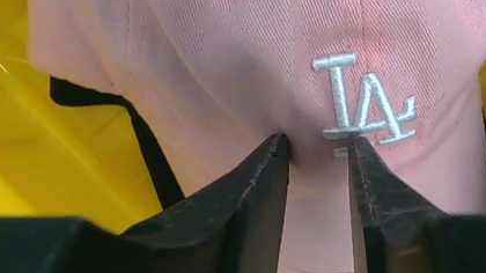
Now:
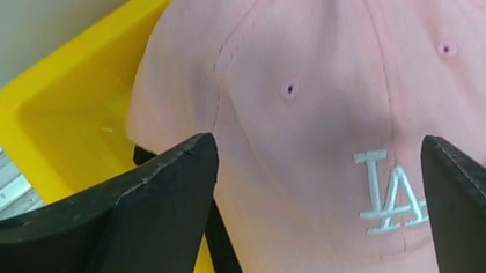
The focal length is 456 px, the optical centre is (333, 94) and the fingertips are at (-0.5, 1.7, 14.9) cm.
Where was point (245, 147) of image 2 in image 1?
[172, 56]
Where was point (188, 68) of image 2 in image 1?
out of view
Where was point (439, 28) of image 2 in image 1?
out of view
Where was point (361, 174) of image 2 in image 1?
[323, 83]
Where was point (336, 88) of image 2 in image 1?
out of view
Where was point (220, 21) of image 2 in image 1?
out of view
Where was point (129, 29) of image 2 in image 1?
out of view
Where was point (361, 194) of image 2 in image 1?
[324, 109]
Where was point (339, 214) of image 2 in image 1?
[297, 133]
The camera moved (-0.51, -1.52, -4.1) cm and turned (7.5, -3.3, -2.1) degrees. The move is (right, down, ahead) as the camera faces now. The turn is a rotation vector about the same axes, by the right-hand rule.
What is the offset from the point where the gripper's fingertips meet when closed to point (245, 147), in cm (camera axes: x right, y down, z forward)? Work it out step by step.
In image 1: (172, 56)
Lens distortion: small
With the camera's turn undone = (172, 56) rotated by (-7.5, 3.3, 2.1) degrees = (202, 111)
Parallax in x = 202 − 245 = -43 px
Pixels from centre = 202 − 333 = -131 px
Depth = (focal length × move right − pixels from centre × move ahead) / parallax = (456 × (-0.51) − (-131) × (-4.1)) / (-43) = (-232.56 − 537.1) / (-43) = -769.66 / (-43) = 17.9 cm
Right of the camera = (x − centre x) × depth / focal length = (245 − 333) × 17.9 / 456 = -3.5 cm
Down from the camera = (y − centre y) × depth / focal length = (147 − 94) × 17.9 / 456 = 2.1 cm
Offset = (right, down, depth) − fingertips = (-3.5, 2.1, 17.9) − (-0.5, 1.7, 14.9) = (-3.0, 0.4, 3.0) cm
Would the fingertips close on that exact spot? no
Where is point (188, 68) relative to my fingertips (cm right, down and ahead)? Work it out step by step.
In image 1: out of view, so can't triangulate
Depth ≈ 18.8 cm
Right of the camera = (x − centre x) × depth / focal length = (188 − 333) × 18.8 / 456 = -6.0 cm
Down from the camera = (y − centre y) × depth / focal length = (68 − 94) × 18.8 / 456 = -1.1 cm
Offset = (right, down, depth) − fingertips = (-6.0, -1.1, 18.8) − (-0.5, 1.7, 14.9) = (-5.5, -2.8, 3.9) cm
Would the fingertips close on that exact spot? no
